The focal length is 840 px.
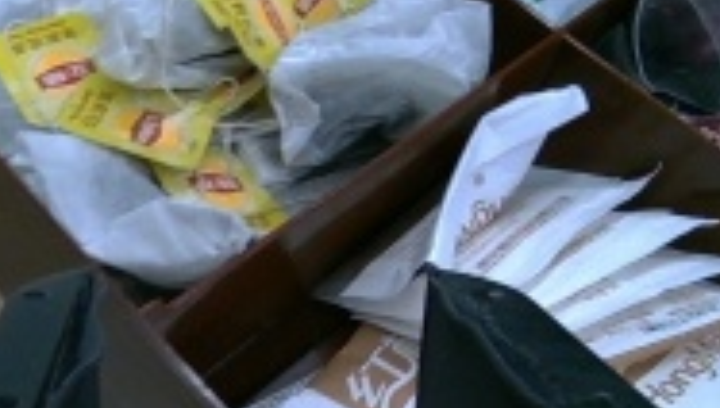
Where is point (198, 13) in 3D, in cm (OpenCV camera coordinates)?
(-3.6, -4.2, 18.8)

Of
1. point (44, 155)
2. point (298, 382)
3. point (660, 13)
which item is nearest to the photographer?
point (44, 155)

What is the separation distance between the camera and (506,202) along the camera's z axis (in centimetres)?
21.5

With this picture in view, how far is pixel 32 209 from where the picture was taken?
0.140 meters

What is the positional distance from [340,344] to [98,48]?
0.086m

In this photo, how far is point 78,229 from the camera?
0.491ft

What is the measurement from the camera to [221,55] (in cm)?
19.5

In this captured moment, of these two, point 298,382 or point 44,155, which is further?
point 298,382

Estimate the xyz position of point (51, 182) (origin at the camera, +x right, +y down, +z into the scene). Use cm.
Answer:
(-5.9, -0.4, 15.4)

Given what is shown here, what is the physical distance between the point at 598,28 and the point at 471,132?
48 millimetres

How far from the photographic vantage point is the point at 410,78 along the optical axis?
0.628ft

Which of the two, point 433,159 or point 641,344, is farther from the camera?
point 433,159

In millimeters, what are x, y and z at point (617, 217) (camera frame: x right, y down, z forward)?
(56, 4, 203)

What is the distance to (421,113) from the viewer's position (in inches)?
7.95

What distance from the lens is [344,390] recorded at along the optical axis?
168 mm

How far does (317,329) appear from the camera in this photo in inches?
7.80

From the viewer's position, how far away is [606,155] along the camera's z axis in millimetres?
214

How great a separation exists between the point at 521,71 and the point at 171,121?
7.8 centimetres

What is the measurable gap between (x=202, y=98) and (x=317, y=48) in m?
0.031

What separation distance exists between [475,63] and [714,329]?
7.4 cm

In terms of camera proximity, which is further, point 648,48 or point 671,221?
point 648,48

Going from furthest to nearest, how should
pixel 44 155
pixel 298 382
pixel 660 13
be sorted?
pixel 660 13, pixel 298 382, pixel 44 155

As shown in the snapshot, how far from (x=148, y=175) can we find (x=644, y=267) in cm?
10.7
